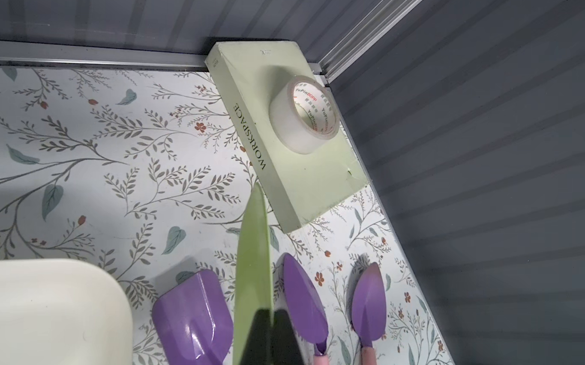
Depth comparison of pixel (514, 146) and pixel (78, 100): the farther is pixel (514, 146).
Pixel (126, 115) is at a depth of 31.7 cm.
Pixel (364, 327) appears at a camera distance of 44.2 cm.
